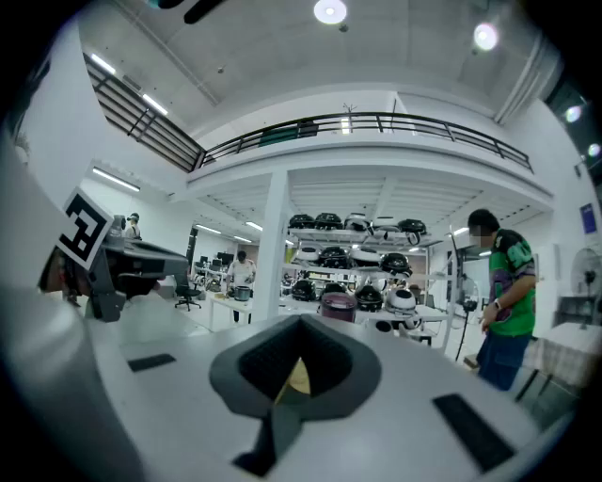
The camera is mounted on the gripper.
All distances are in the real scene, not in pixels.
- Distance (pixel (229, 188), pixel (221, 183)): 0.19 m
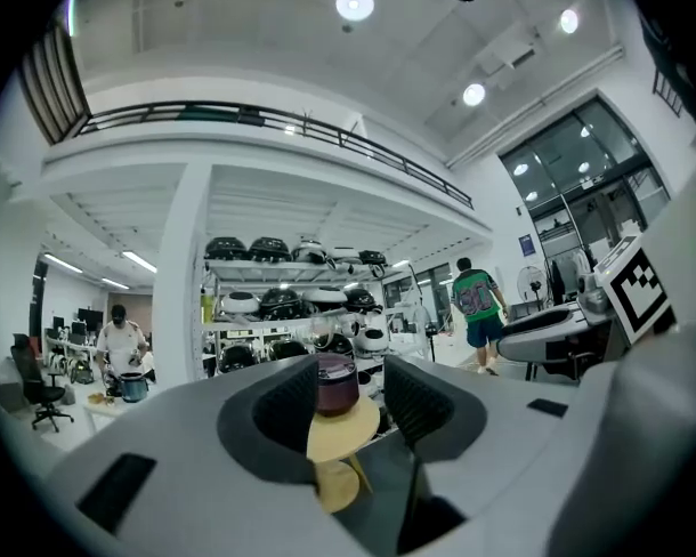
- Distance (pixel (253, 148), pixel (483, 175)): 5.39 m
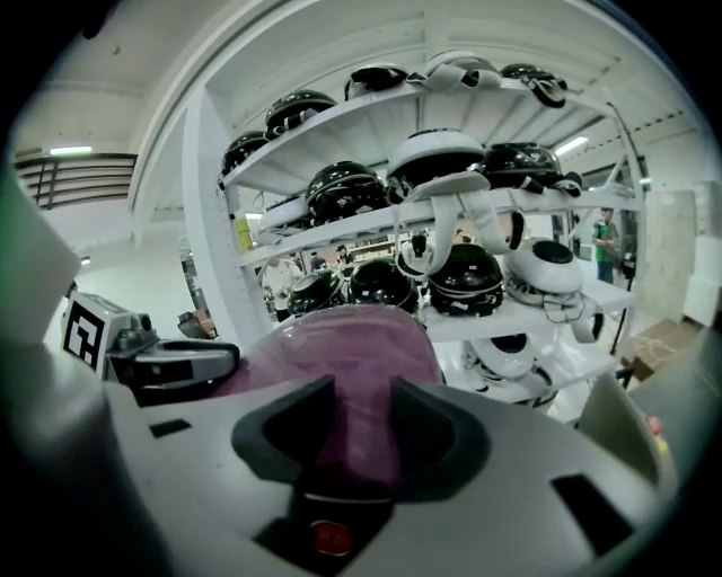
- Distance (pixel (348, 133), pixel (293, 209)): 0.40 m
